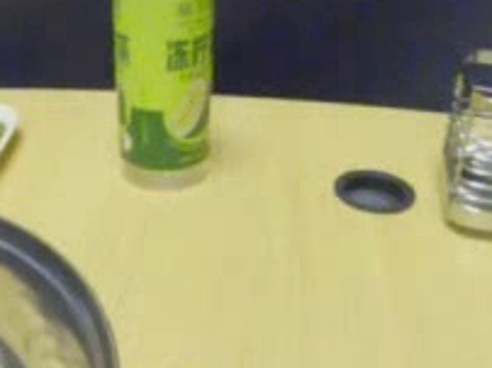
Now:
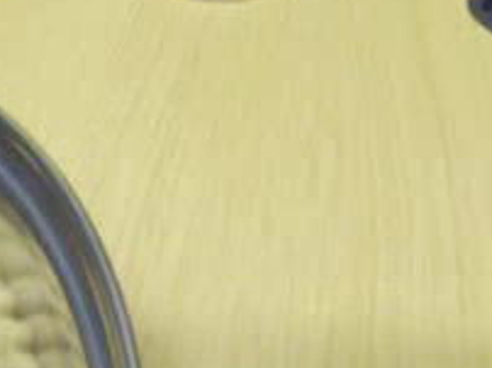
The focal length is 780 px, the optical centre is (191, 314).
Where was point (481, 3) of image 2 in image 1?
[343, 184]
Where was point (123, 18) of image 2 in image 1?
[98, 202]
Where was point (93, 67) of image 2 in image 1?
[80, 232]
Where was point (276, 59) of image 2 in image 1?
[199, 228]
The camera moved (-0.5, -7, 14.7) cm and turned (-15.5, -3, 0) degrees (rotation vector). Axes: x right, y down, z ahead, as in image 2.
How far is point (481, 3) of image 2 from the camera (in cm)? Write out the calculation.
Match in image 1: (343, 184)
Lens distortion: too large to triangulate
Depth by eye: about 33.2 cm
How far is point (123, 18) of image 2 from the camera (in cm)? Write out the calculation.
Match in image 1: (98, 202)
Lens distortion: too large to triangulate
Depth by eye: about 32.4 cm
